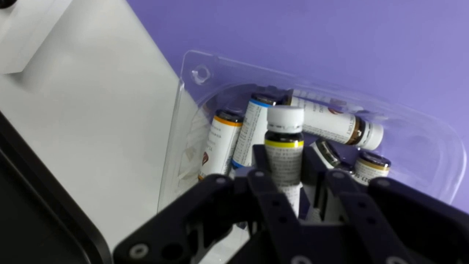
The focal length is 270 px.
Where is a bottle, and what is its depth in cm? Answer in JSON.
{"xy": [227, 122], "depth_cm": 20.8}
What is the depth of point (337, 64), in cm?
21.3
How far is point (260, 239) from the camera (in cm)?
8.6
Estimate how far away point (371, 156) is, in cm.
21.3
